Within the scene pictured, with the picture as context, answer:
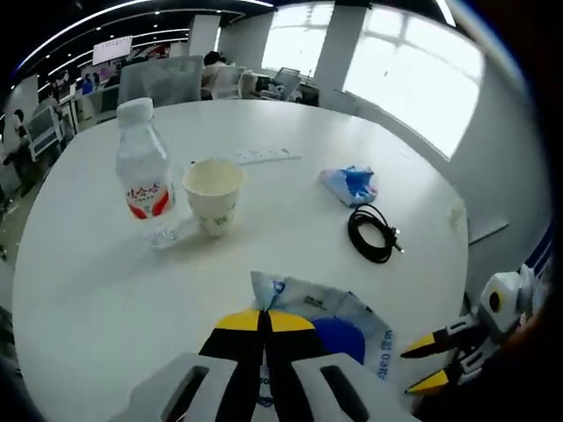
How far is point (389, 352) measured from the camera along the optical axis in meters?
0.15

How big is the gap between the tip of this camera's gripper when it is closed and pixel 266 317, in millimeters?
28

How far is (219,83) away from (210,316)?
2505 millimetres

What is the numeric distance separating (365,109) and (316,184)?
7.305ft

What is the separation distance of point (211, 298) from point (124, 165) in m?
0.17

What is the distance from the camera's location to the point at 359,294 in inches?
8.85

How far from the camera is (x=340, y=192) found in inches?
13.67

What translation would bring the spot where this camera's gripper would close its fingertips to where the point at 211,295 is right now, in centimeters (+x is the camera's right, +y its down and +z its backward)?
(-7.1, 3.7, -7.5)

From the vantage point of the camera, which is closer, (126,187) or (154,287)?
(126,187)

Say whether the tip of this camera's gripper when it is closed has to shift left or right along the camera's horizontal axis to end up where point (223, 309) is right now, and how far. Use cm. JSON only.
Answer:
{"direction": "left", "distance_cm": 5.6}

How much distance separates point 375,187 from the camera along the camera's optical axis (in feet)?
1.31

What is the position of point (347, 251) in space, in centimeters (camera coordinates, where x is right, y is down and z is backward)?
(11.1, 4.4, -26.7)

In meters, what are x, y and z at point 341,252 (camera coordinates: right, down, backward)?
(0.101, 0.046, -0.264)

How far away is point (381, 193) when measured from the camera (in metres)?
0.39

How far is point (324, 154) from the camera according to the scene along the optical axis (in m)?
0.45

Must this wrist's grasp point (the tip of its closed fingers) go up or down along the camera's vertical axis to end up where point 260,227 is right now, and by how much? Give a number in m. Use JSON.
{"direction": "up", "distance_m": 0.043}

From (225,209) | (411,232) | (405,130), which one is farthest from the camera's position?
(405,130)

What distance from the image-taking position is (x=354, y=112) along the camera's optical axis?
76.57 inches

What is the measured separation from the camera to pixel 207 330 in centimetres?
17.2

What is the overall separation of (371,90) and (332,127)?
1.92 metres

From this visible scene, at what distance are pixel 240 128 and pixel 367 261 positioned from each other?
1.523 feet

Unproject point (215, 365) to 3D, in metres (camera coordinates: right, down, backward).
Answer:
(-0.022, 0.053, -0.052)

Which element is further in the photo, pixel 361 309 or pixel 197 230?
pixel 197 230

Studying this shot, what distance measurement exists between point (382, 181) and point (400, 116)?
1.94 metres

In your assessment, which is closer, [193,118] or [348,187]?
[348,187]

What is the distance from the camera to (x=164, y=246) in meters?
0.22

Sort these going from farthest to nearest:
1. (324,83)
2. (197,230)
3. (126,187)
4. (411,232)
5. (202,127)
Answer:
1. (324,83)
2. (202,127)
3. (411,232)
4. (197,230)
5. (126,187)
